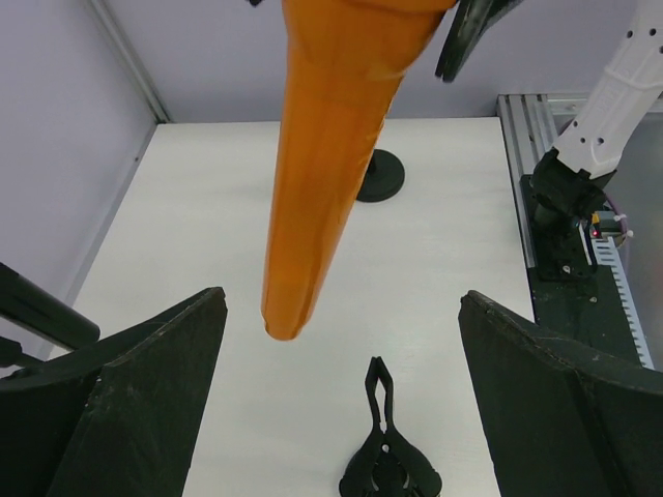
**Out of the point at [546, 447] and the point at [573, 124], which one is the farther away?**
Farther: the point at [573, 124]

**Tell me how far into the scene the point at [405, 391] sits, measured from the camera.**
That's 20.5in.

**is the camera less than 1in away from the point at [80, 402]
Write 1 for yes and 0 for no.**
0

